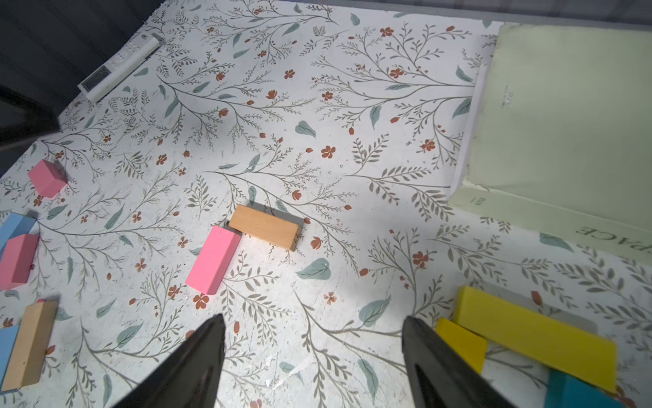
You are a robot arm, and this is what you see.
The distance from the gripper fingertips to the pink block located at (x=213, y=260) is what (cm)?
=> 17.1 cm
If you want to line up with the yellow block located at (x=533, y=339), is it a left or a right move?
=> Right
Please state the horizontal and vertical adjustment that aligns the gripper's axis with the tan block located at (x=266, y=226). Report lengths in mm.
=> Left 53 mm / down 39 mm
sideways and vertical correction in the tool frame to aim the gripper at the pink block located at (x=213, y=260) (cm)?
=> Left 10.5 cm / down 6.6 cm
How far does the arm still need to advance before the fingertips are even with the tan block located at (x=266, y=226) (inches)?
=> 5.3 in
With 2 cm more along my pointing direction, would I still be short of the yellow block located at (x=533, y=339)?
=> Yes
